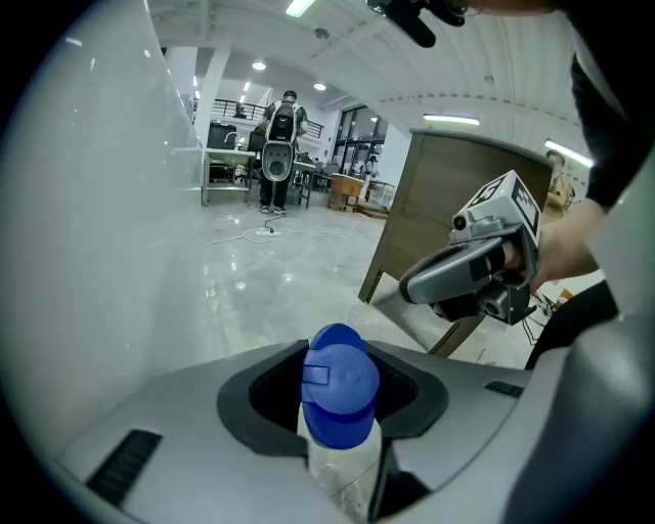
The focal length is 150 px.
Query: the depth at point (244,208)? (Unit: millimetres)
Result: 2013 millimetres.
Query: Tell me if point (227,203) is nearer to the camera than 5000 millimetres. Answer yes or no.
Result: Yes.
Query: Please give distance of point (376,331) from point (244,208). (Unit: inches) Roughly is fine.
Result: 90 inches.
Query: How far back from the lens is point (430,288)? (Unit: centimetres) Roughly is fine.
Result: 13 centimetres.
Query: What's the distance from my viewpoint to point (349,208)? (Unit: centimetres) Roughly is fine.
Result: 366 centimetres.
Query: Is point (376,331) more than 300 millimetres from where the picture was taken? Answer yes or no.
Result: Yes.
